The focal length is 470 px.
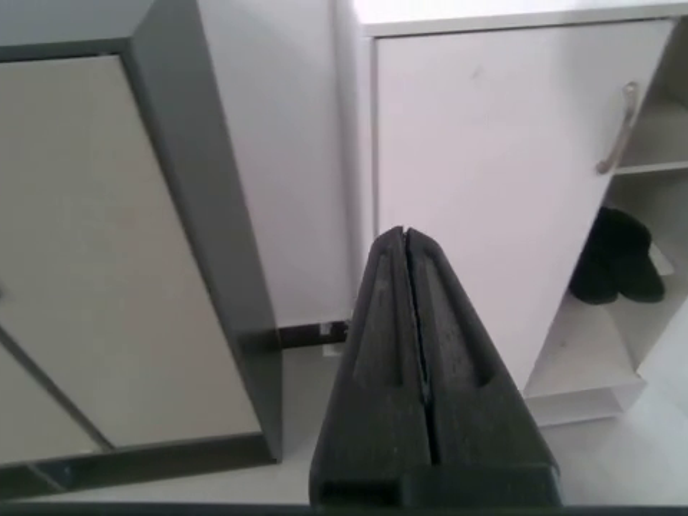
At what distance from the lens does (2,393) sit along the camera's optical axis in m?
0.68

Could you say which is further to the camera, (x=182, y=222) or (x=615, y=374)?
(x=615, y=374)

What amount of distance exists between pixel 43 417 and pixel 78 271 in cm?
35.4

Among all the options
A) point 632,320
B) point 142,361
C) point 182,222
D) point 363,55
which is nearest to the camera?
point 363,55

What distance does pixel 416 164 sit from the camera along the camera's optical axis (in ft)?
1.50

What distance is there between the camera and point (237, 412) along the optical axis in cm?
77.2

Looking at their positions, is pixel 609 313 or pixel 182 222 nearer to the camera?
pixel 182 222

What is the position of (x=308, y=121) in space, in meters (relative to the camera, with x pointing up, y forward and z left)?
(0.214, 0.749, 0.055)

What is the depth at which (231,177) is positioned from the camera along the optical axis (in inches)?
28.02

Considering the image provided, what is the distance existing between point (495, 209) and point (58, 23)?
43.5 cm

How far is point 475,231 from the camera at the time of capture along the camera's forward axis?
529 mm

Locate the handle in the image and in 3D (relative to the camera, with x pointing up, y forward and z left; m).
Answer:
(622, 132), at (0.122, 0.446, -0.270)

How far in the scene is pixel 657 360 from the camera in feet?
2.65

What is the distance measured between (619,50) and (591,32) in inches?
1.41

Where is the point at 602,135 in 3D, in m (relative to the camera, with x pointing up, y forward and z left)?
(0.121, 0.454, -0.254)

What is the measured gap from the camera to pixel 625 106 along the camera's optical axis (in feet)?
1.42

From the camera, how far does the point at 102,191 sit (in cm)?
45.5

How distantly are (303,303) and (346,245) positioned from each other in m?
0.19
